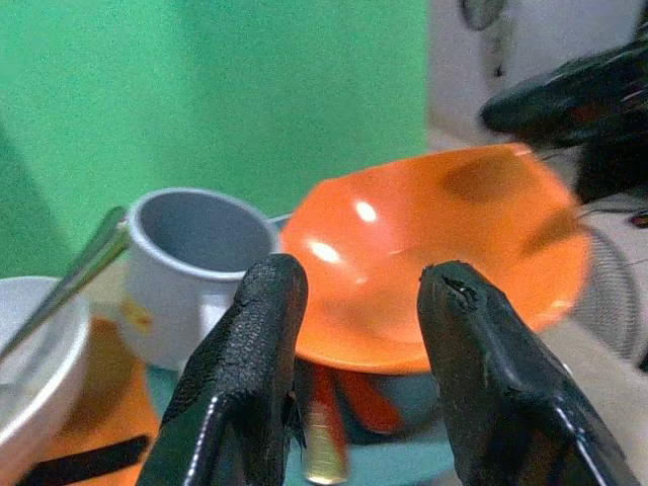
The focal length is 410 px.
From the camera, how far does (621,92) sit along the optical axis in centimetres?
15.6

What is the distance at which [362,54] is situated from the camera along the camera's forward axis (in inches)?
14.63

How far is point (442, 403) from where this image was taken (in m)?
0.086

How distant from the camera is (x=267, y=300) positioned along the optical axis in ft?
0.243

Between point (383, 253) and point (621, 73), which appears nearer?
point (621, 73)

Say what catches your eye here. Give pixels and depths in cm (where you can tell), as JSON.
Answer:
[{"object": "mug", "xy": [192, 253]}, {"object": "orange bowl", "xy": [425, 253], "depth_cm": 30.2}]

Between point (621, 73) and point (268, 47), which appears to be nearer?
point (621, 73)

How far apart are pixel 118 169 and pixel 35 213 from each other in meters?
0.078

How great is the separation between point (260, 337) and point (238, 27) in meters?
0.329

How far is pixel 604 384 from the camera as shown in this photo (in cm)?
23.6

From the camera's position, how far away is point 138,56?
31.3cm

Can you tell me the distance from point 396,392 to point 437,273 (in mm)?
154

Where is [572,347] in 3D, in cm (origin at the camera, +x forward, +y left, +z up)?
(25.7, -15.6, -6.5)

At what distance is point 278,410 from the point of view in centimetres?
6.9

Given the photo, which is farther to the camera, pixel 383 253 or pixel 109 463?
pixel 383 253

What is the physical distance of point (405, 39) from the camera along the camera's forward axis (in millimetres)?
378

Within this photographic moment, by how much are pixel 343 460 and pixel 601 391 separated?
0.512 ft

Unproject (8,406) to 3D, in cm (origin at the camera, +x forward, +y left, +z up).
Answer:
(21.9, 17.1, -8.7)
